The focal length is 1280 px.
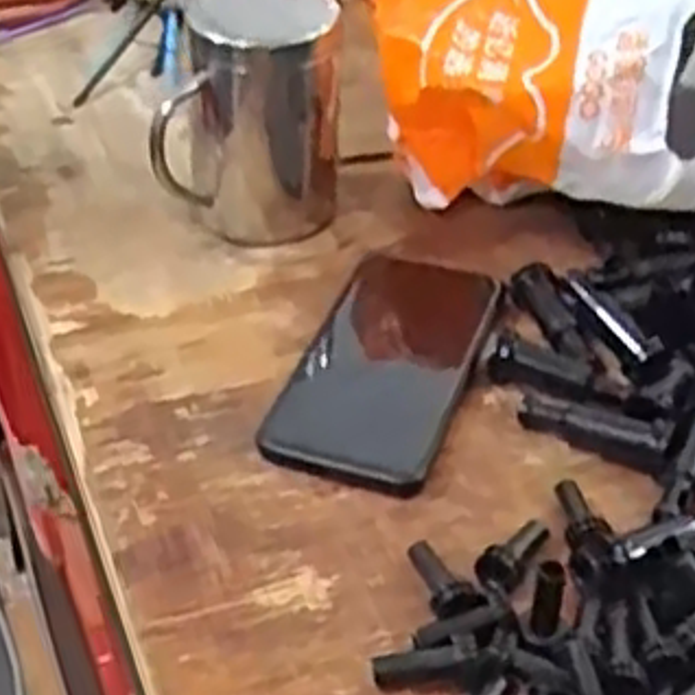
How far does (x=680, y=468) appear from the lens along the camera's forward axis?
53.9 cm

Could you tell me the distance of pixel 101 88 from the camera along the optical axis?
81.3 centimetres

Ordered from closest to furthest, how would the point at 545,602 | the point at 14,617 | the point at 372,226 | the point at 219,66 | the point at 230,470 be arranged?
1. the point at 545,602
2. the point at 230,470
3. the point at 219,66
4. the point at 372,226
5. the point at 14,617

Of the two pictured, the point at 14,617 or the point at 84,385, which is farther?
the point at 14,617

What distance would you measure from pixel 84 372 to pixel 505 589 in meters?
0.222

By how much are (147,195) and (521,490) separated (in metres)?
0.292

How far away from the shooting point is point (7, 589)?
55.22 inches

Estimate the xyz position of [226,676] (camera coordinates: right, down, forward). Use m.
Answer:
(-0.044, 0.118, 0.463)

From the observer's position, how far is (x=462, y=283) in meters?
0.679

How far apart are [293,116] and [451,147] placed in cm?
8.6

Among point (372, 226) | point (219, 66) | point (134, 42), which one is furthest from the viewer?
point (134, 42)

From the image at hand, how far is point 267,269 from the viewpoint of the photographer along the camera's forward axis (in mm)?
665

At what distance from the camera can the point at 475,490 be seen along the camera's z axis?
54.4 centimetres

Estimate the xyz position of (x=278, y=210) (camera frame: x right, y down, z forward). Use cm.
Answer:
(-3.8, -7.5, 70.1)

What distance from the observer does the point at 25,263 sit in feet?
2.157

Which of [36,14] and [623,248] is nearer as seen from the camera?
[623,248]

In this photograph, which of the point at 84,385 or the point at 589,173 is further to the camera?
the point at 589,173

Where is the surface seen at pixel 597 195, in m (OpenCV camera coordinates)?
(0.126, -0.077, 0.659)

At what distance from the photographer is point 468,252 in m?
0.688

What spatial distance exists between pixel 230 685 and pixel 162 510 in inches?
3.64

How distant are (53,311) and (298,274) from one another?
0.417ft

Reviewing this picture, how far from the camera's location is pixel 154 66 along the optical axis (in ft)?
2.772
